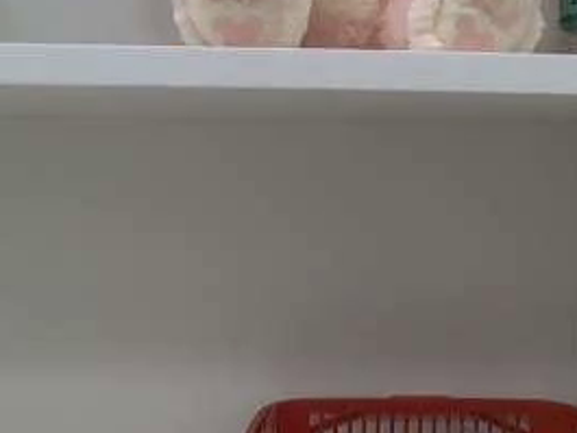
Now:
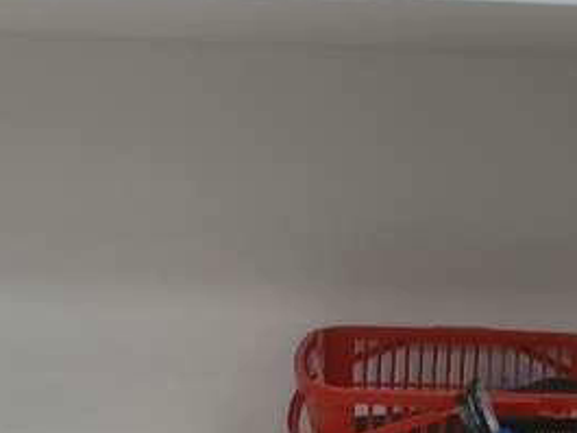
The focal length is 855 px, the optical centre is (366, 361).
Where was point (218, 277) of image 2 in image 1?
[169, 353]
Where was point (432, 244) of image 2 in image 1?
[385, 314]
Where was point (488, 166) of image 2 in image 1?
[439, 235]
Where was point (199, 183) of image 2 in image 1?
[146, 260]
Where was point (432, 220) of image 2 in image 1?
[384, 290]
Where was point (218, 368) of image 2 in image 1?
out of view
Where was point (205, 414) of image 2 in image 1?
out of view
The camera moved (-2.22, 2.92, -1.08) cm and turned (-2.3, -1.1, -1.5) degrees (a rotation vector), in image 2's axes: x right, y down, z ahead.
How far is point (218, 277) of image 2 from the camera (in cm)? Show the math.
Same point in image 1: (169, 353)
Lens distortion: small
With the camera's turn undone = (169, 353) rotated by (2.3, 1.1, 1.5) degrees = (187, 314)
Parallax in y = 314 − 277 = 37 px
Pixels from centre = 314 − 361 = -47 px
Depth = (focal length × move down − pixels from centre × move ahead) / parallax = (855 × 2.92 − (-47) × (-1.08)) / 37 = (2496.6 − 50.76) / 37 = 2445.84 / 37 = 66.1 cm
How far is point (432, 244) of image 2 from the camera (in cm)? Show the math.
Same point in image 1: (385, 314)
Lens distortion: small
With the camera's turn undone = (385, 314) rotated by (2.3, 1.1, 1.5) degrees = (403, 280)
Parallax in y = 280 − 244 = 36 px
Pixels from centre = 280 − 361 = -81 px
Depth = (focal length × move down − pixels from centre × move ahead) / parallax = (855 × 2.92 − (-81) × (-1.08)) / 36 = (2496.6 − 87.48) / 36 = 2409.12 / 36 = 66.9 cm
